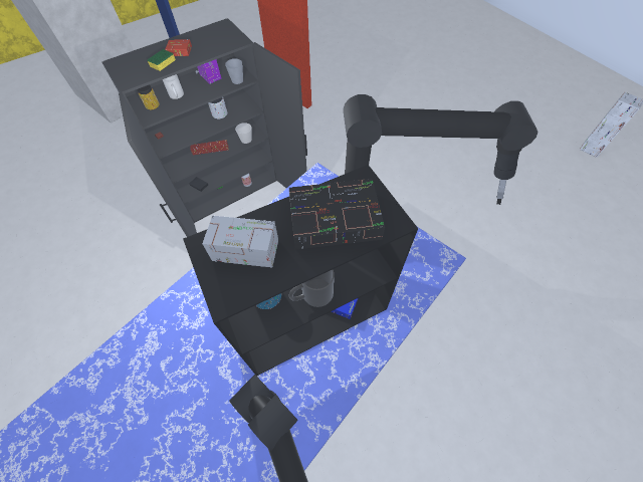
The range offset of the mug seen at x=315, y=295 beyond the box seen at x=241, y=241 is 18 cm.
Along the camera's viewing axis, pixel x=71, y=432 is 97 cm out.
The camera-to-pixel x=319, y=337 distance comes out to 109 cm.
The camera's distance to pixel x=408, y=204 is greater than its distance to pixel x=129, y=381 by 125 cm.
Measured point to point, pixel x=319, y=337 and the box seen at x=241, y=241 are 54 cm apart.
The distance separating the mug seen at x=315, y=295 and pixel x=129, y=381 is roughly 64 cm.
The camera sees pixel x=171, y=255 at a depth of 212 cm.
